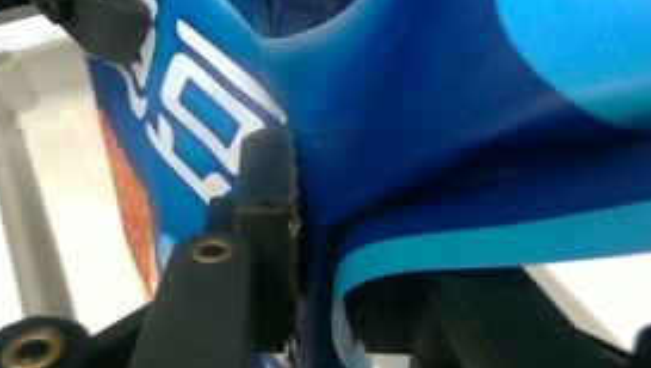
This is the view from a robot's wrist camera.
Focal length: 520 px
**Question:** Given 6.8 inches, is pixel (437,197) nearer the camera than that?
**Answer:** Yep.

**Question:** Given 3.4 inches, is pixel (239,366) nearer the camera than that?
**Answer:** Yep.

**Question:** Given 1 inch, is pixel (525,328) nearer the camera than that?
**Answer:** Nope.

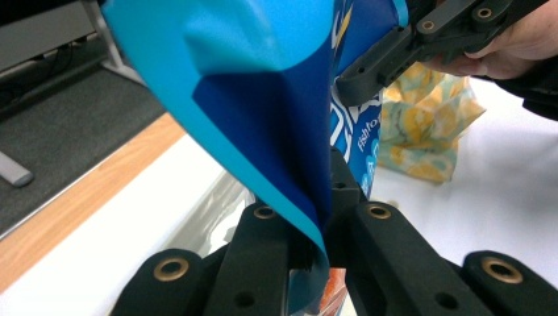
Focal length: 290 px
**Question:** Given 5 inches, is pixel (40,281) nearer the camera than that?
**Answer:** Nope.

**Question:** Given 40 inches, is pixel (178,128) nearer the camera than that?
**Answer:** Yep.

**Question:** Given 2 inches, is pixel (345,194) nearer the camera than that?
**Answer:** Nope.

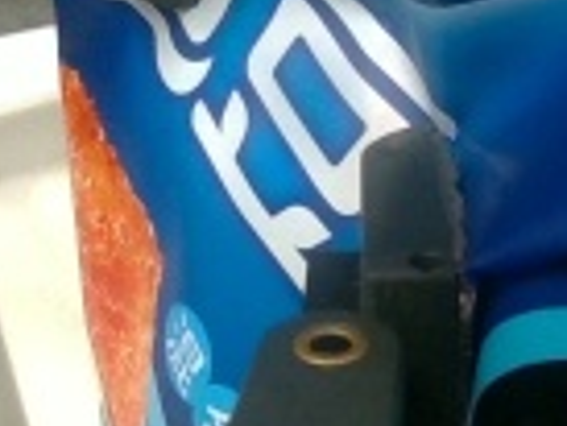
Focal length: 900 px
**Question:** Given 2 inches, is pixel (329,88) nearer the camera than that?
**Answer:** Nope.

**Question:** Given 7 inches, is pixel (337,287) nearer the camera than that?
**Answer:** Yep.

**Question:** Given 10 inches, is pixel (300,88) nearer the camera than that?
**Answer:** Yep.

